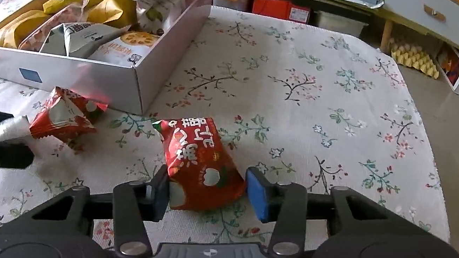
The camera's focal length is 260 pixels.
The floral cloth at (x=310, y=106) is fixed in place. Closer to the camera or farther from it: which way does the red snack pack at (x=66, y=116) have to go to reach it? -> Farther
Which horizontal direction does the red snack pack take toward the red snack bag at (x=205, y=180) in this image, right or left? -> Right
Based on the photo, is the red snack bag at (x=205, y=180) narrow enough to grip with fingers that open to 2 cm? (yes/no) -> No
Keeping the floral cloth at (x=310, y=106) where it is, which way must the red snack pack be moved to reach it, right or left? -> Right
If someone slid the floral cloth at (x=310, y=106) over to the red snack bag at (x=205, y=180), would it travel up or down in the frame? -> Down
